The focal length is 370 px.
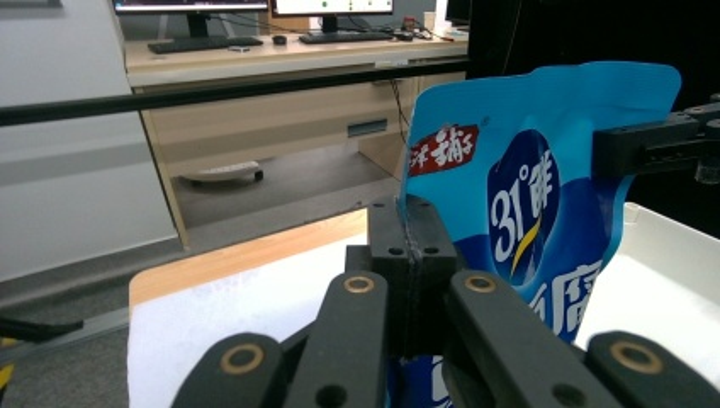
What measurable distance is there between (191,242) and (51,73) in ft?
2.466

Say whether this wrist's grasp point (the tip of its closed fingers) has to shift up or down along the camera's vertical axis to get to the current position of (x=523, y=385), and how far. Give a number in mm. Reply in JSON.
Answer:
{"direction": "down", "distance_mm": 16}

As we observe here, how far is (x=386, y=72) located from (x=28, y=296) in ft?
4.854

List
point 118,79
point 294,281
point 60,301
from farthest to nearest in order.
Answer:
1. point 60,301
2. point 118,79
3. point 294,281

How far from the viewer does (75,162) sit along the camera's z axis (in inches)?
47.12

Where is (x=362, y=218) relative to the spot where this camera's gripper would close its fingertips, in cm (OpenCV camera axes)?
(-0.4, 2.0, 54.6)

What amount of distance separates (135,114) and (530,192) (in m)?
1.376

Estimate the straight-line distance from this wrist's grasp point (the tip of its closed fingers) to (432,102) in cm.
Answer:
4.0

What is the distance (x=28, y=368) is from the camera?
105.5 cm

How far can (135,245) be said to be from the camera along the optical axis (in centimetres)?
141.9

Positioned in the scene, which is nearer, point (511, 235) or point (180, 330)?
point (511, 235)

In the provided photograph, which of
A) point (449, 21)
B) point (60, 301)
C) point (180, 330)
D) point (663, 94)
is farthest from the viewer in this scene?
point (449, 21)

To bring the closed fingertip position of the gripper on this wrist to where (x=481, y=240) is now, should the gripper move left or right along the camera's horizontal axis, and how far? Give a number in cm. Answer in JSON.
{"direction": "right", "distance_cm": 4.4}

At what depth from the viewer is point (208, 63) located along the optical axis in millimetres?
1264

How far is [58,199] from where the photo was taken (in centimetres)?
122.0

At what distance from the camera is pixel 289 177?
2.059 m

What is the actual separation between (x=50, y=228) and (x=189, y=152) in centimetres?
51.8

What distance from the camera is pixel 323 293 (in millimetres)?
477

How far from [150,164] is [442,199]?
1.421 meters

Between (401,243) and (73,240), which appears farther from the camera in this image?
(73,240)

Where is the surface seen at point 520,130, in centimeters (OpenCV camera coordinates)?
(6.7, -3.0, 15.3)

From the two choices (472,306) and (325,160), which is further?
(325,160)

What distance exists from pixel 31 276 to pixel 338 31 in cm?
161.7

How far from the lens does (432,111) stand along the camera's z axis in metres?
0.115

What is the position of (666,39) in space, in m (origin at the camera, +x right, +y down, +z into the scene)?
(0.985, -0.522, 1.169)

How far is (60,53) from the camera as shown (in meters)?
1.059

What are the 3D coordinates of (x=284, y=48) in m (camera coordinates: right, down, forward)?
(-0.301, -0.625, 1.480)
